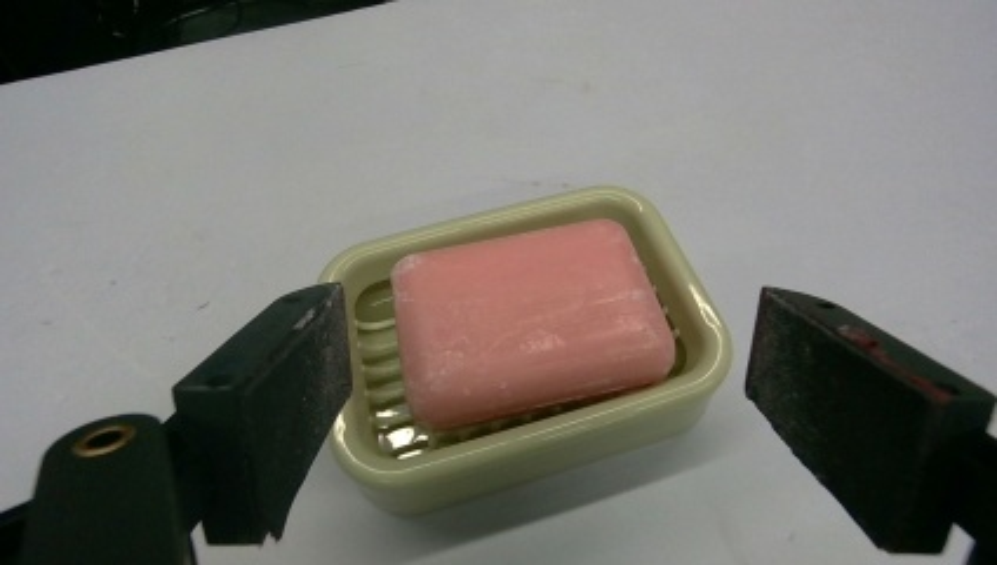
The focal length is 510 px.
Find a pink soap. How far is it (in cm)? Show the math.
Pixel: (534, 330)
Edge pixels: (401, 347), (655, 298)
Size in the image = sqrt((655 - 401)^2 + (347 - 298)^2) = 259 px
Physical size: about 7.4 cm
Distance from the camera = focal length * physical size / size in the image = 510 * 7.4 / 259 = 14.6 cm
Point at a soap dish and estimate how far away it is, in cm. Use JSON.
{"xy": [419, 469], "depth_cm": 13.6}
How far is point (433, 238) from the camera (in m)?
0.177
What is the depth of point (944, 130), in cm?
24.1
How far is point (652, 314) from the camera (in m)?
0.144
